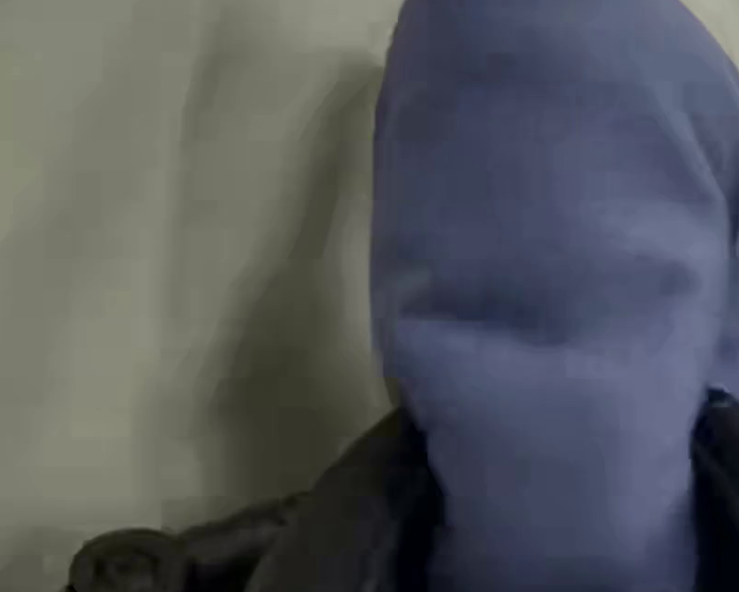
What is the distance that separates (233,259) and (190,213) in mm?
11

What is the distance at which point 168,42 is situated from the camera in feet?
0.285

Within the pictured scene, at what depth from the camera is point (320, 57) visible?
10.6 centimetres

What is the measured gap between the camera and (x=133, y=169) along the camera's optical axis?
0.083 m

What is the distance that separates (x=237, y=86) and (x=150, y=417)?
0.059 metres

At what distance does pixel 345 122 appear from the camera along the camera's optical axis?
0.108 metres

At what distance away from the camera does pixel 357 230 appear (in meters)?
0.106

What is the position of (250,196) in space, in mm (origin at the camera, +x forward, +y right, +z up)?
(95, -22, 17)

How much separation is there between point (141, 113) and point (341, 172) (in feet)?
0.135

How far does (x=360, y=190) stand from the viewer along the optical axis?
10.8 cm

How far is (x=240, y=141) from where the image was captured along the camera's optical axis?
3.73 inches

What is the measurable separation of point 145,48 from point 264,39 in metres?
0.025

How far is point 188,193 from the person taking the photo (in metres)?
0.089

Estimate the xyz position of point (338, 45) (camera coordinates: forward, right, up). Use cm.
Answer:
(10.8, -0.9, 5.3)

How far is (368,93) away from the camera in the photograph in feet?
0.368

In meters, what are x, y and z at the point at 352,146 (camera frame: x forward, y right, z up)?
(0.108, -0.004, 0.030)
